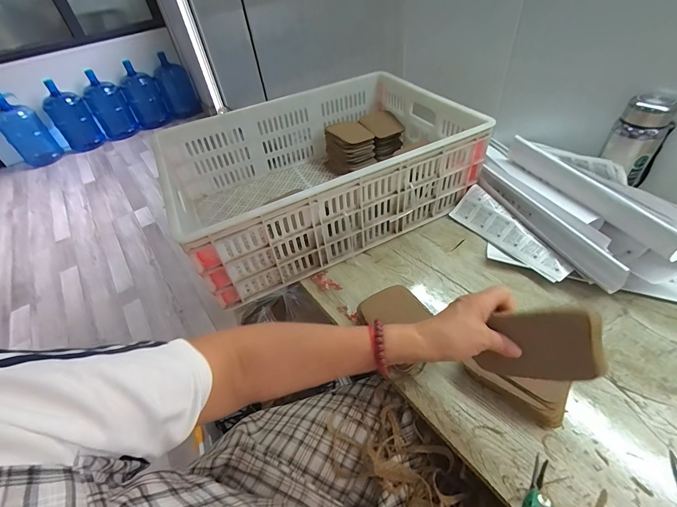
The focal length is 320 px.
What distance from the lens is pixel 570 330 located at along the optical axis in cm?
32.3

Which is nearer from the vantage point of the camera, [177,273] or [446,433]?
[446,433]

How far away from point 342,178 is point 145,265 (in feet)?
5.28

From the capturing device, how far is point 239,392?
0.31 m

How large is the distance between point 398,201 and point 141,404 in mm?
524

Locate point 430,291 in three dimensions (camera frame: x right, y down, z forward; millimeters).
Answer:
(168, 68, 583)

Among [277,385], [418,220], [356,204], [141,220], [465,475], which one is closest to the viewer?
[277,385]

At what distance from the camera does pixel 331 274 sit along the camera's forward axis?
635 mm

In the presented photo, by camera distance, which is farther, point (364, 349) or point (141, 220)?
point (141, 220)

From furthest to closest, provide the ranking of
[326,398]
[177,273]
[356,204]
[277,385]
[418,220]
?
[177,273] → [418,220] → [356,204] → [326,398] → [277,385]

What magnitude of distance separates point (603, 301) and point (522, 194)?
0.26 metres

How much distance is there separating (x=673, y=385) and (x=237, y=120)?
36.47 inches

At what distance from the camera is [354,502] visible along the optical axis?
43.4cm

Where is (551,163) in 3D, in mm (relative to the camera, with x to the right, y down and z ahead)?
(405, -171, 613)

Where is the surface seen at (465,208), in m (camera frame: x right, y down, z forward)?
(0.277, -0.099, 0.703)

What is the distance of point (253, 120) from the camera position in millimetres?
800

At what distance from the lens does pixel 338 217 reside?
580mm

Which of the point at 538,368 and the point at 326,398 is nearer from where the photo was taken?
the point at 538,368

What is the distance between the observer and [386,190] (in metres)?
0.59

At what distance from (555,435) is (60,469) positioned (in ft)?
1.62

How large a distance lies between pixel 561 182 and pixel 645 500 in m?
0.49

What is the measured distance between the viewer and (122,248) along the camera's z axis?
73.66 inches

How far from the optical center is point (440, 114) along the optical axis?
743mm
